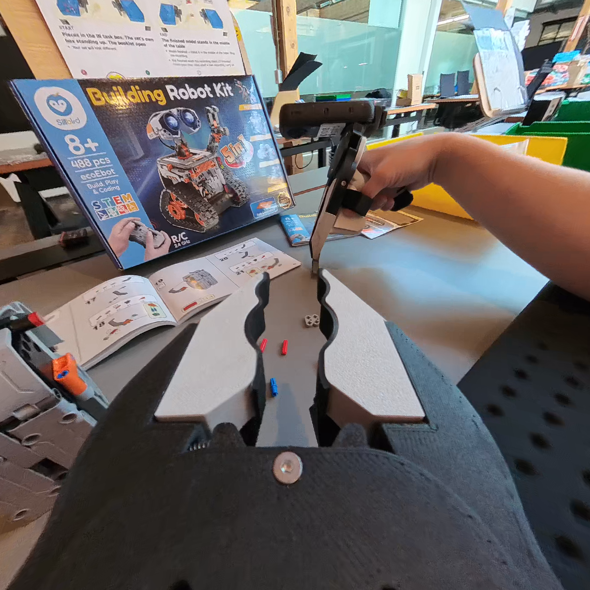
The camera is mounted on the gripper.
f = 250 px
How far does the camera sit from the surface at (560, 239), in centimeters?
21.0 centimeters
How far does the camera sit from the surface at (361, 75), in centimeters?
472.7 centimeters
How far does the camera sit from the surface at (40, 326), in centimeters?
15.3 centimeters
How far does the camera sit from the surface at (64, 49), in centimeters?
34.0 centimeters
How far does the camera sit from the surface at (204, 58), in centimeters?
43.7 centimeters
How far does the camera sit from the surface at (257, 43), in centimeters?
347.9 centimeters
